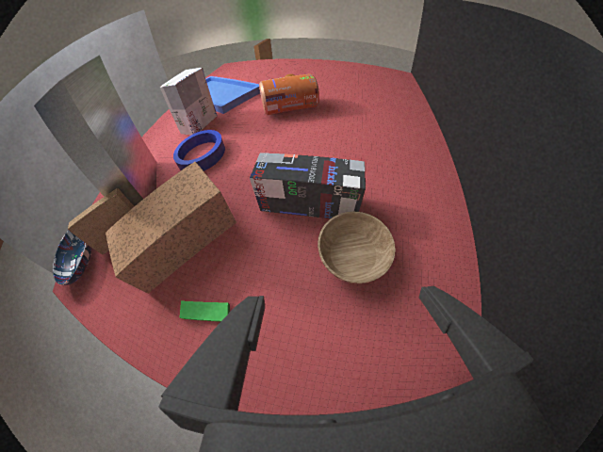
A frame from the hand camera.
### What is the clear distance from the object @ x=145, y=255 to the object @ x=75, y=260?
Roughly 9 cm

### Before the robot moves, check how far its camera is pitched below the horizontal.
Roughly 59°

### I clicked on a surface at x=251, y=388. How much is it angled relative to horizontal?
Roughly 0°

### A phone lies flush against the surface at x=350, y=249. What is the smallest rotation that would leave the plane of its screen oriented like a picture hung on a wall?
Roughly 90°

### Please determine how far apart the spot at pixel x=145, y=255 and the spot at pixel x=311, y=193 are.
Roughly 20 cm

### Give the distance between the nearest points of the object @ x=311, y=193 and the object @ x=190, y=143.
Roughly 11 cm

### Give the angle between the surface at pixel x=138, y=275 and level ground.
Roughly 90°

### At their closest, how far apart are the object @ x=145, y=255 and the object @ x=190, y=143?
Roughly 5 cm

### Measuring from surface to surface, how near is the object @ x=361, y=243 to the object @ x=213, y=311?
Roughly 11 cm

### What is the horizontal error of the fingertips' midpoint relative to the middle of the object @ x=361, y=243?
Roughly 8 cm

